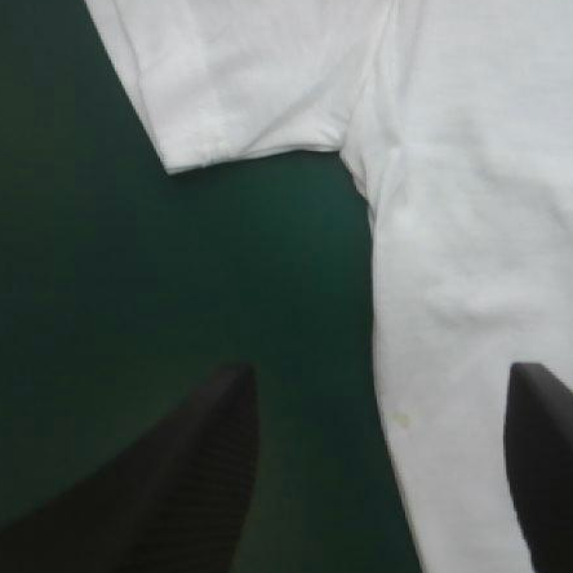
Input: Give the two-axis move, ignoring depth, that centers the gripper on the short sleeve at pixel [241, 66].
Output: 5.1 centimetres left / 4.8 centimetres up
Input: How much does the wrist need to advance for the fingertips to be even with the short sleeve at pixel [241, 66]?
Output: 14.3 centimetres
